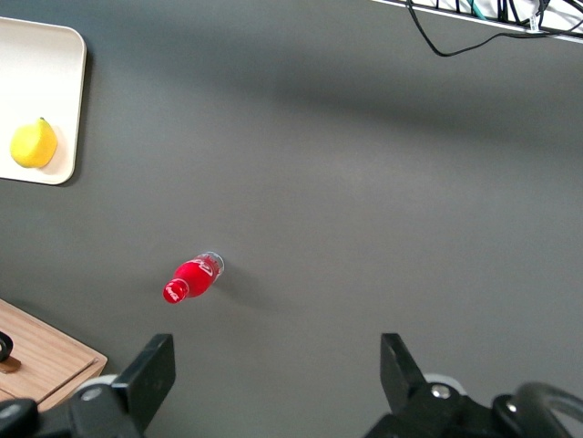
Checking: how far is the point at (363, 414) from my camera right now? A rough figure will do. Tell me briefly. Looks like 70 centimetres.
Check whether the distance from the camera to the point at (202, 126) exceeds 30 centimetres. yes
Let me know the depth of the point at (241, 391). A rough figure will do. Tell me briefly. Roughly 70 centimetres.
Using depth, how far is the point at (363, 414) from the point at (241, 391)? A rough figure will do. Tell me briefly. Estimated: 24 centimetres.
